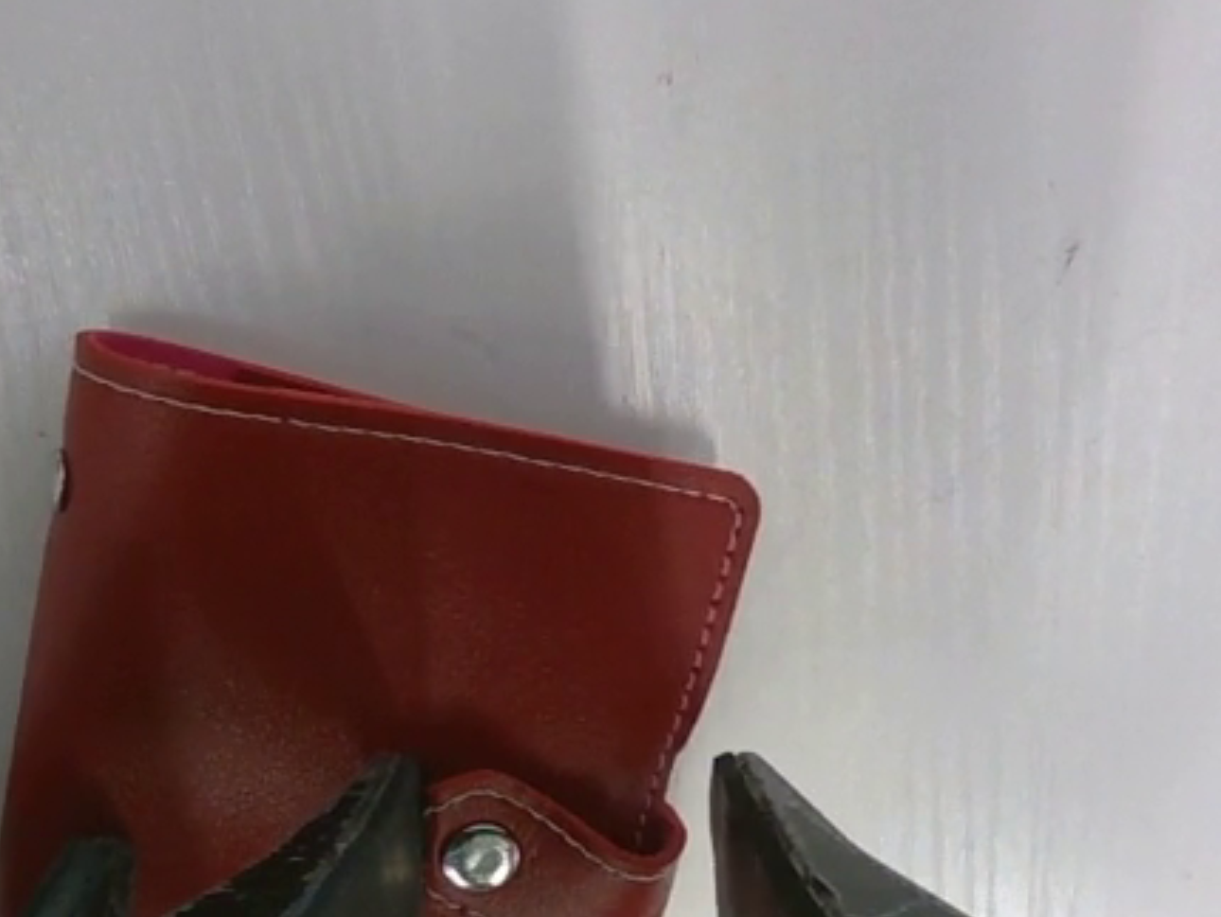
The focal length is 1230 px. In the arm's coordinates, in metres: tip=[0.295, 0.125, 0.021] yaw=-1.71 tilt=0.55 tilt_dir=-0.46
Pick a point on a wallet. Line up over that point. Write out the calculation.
Wallet: at (362, 577)
Spot straight below the gripper: (565, 774)
Error right in the image ≈ -0.023 m
Error up in the image ≈ 0.026 m
Image right, in the arm's axes = (cos(yaw), sin(yaw)) = (cos(-1.71), sin(-1.71)) = (-0.139, -0.990)
Image up, in the arm's axes = (-sin(yaw), cos(yaw)) = (0.990, -0.139)
Move = error right × image right + error up × image up = -0.023 × (-0.139, -0.990) + 0.026 × (0.990, -0.139) = (0.029, 0.019) m
Target = tip + move = (0.295, 0.125) + (0.029, 0.019) = (0.324, 0.144) m
Distance to move = √(0.029² + 0.019²) = 0.035 m
Lined up before moving (within 0.02 m)? 0.035 ≥ 0.02, so no
